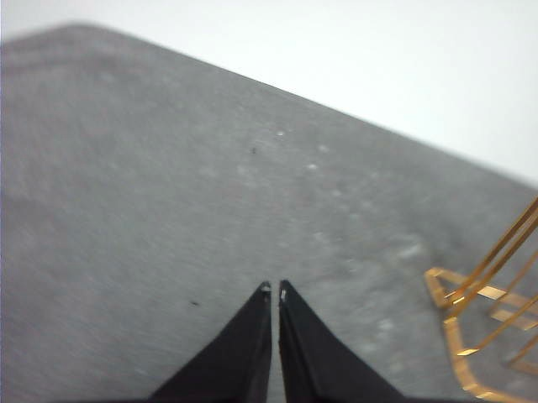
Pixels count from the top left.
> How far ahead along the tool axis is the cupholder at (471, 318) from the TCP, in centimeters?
18.8
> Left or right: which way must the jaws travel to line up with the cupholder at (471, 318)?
right
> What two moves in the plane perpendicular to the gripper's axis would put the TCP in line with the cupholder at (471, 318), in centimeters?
right by 17.9, then down by 15.3
